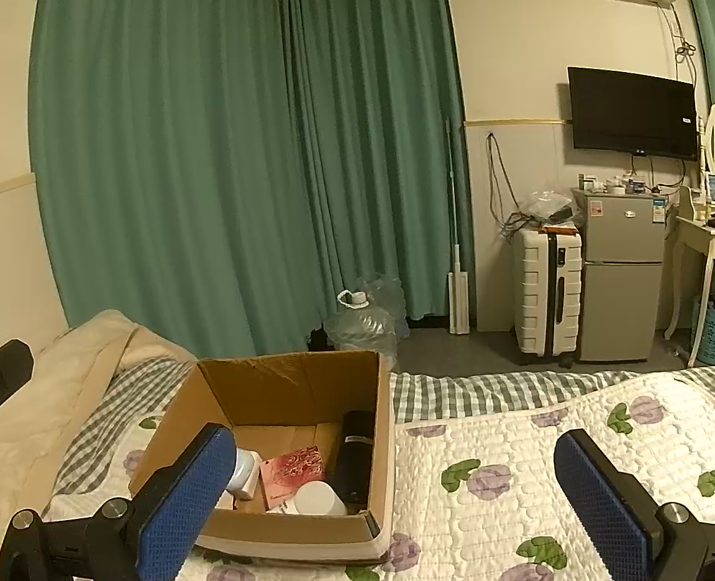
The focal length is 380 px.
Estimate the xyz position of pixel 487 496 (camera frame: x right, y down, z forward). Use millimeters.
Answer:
(120, 194, 309)

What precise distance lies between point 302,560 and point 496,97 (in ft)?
6.731

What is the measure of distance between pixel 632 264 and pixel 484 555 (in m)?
1.597

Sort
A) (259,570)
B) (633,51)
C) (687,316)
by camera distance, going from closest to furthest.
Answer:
(259,570) → (633,51) → (687,316)

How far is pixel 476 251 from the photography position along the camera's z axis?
2.024m

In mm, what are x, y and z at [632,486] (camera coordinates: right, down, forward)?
(61, 44, 61)

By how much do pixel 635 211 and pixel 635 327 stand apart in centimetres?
54.6

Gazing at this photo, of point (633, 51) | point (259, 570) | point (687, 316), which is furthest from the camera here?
point (687, 316)

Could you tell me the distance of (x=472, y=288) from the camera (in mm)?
2098

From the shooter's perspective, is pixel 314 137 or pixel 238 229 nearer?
pixel 238 229

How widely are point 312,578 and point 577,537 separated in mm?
239

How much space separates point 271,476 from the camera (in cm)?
37.0

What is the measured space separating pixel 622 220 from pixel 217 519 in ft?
5.629

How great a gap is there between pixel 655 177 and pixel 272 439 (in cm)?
209.8

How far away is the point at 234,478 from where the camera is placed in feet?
1.106

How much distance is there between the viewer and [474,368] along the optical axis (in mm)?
1807

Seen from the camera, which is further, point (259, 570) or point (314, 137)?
point (314, 137)

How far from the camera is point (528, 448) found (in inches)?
13.73

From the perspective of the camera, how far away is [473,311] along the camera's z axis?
2.144 m

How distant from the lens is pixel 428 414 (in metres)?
0.436

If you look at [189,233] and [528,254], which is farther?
[528,254]

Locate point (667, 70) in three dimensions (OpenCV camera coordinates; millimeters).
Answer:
(1583, -1229, 1274)

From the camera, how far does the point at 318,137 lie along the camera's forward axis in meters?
2.121
